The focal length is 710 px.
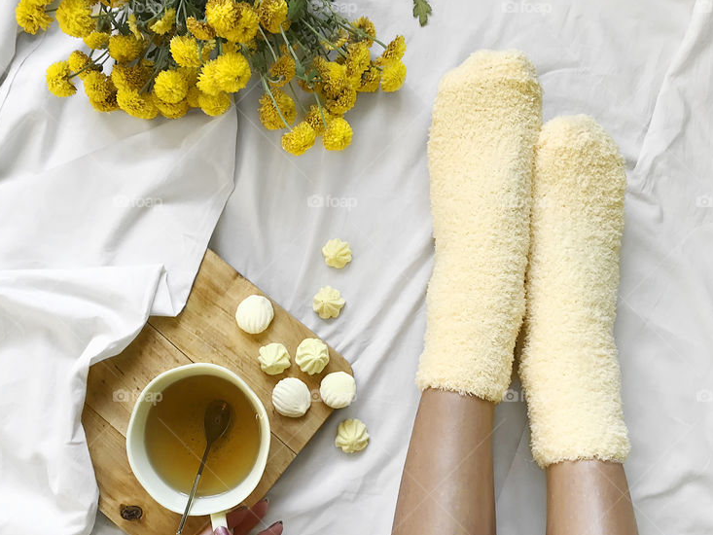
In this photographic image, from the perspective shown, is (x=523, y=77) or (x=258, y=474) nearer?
(x=258, y=474)

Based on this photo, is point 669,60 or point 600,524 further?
point 669,60

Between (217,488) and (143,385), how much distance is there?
0.14 metres

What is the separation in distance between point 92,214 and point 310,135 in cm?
28

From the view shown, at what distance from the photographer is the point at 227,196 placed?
0.84 m

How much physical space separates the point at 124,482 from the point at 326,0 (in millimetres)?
569

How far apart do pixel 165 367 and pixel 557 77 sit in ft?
1.90

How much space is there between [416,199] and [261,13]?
31 cm

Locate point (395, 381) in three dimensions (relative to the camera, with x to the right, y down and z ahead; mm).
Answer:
(45, 134, 844)

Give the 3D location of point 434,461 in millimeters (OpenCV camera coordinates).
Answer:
(80, 201, 748)

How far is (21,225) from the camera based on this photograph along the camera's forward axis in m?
0.80

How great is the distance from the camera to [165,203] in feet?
2.70

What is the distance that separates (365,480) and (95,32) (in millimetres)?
565

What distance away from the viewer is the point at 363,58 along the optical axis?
74cm

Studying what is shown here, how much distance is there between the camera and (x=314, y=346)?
0.80 meters

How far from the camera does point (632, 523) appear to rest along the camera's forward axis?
0.75 m

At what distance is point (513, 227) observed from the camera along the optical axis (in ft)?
2.68

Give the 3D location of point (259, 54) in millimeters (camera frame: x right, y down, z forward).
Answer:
(-100, -217, 724)

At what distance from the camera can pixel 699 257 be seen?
34.3 inches

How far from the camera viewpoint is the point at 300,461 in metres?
0.84
